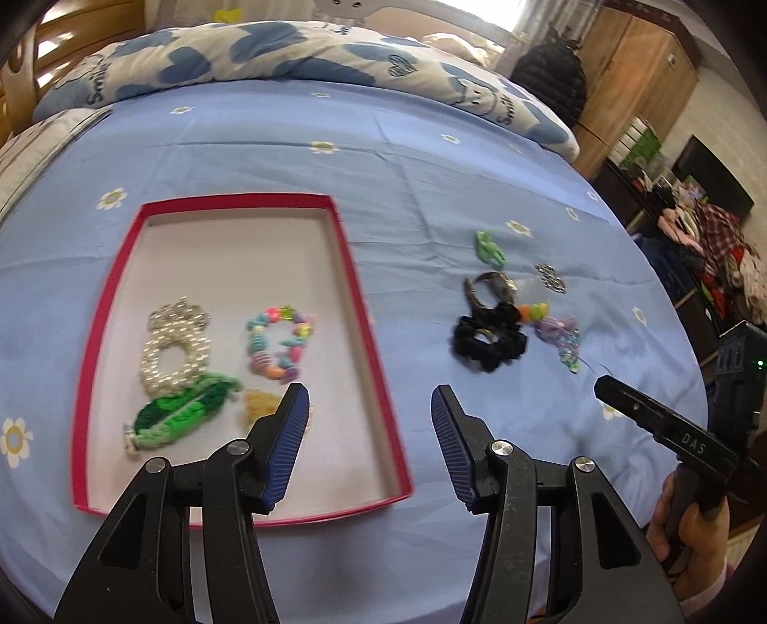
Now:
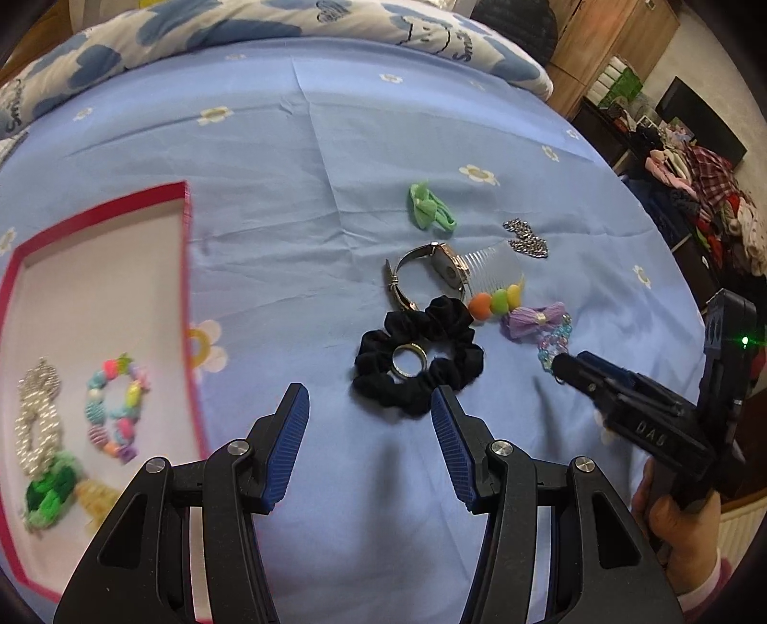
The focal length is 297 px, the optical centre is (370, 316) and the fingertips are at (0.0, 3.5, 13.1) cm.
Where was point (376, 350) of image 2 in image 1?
[468, 325]
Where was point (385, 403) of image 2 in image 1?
[472, 359]
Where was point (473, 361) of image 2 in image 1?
[521, 342]
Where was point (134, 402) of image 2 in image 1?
[305, 337]
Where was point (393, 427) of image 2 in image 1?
[475, 375]
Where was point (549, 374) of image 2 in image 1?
[565, 365]
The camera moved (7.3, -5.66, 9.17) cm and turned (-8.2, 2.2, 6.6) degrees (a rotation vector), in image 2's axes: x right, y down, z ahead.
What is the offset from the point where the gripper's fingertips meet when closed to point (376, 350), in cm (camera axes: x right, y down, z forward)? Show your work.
Match in image 1: (468, 325)
Lens distortion: too large to triangulate
Depth ≈ 16.7 cm
Right of the camera = (x − centre x) × depth ÷ focal length = (376 − 370) × 16.7 ÷ 297 = 0.3 cm
Down from the camera = (y − centre y) × depth ÷ focal length = (350 − 316) × 16.7 ÷ 297 = 1.9 cm
Offset = (right, down, depth) − fingertips = (0.3, 1.9, 16.7) − (0.0, 3.5, 13.1) = (0.3, -1.6, 3.6) cm
Would the fingertips close on that exact spot? no
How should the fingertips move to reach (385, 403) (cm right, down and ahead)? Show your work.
Match in image 1: (472, 359)
Lens distortion: small
With the camera's turn undone = (472, 359) rotated by (8.2, -2.2, -6.6) degrees = (460, 305)
Parallax in y = 305 − 403 = -98 px
Pixels from centre = 305 − 316 = -11 px
Depth = (focal length × move down − pixels from centre × move ahead) ÷ parallax = (297 × (-5.66) − (-11) × 9.17) ÷ (-98) = (-1681.02 − (-100.87)) ÷ (-98) = -1580.15 ÷ (-98) = 16.1 cm
Right of the camera ≈ 0.8 cm
Down from the camera ≈ 4.9 cm
Offset = (right, down, depth) − fingertips = (0.8, 4.9, 16.1) − (0.0, 3.5, 13.1) = (0.8, 1.4, 3.0) cm
Would the fingertips close on that exact spot? no
